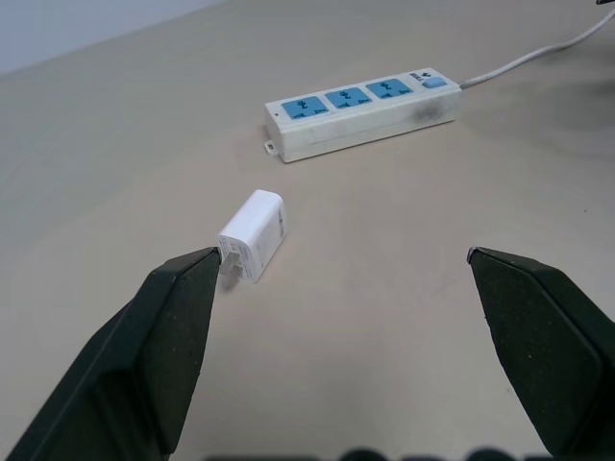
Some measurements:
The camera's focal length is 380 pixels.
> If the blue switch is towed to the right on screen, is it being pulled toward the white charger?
no
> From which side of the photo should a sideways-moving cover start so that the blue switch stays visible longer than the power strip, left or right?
left
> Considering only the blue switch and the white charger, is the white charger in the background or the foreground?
the foreground
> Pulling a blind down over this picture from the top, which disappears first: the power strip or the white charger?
the power strip
